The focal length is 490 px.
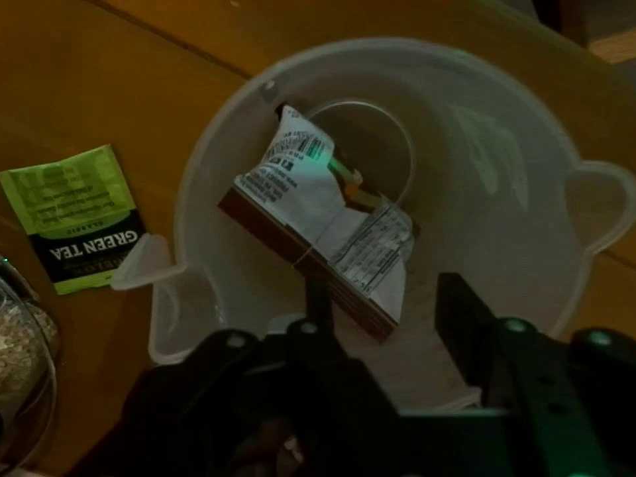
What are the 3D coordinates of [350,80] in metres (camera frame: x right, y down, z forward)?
(0.016, -0.079, 0.246)

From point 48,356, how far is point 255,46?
194mm

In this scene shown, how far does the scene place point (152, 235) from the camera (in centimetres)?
27.4

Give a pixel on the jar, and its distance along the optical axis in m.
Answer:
(487, 238), 0.265 m

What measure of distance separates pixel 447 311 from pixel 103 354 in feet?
0.766

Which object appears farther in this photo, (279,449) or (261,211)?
(279,449)

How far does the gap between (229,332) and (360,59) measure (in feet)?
0.552

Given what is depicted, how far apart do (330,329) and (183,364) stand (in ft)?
0.130

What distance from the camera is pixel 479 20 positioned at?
0.805ft

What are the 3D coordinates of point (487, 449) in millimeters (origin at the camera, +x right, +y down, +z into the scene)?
(30, 38, 88)

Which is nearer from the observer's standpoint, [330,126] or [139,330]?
[330,126]

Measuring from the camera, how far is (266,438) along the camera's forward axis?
332 mm

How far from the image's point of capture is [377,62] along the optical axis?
0.240m

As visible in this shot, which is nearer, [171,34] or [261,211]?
[261,211]

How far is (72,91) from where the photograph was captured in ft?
0.811

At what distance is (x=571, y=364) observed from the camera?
120mm

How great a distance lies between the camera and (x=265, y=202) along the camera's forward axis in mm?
195

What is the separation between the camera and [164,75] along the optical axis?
24.7 cm
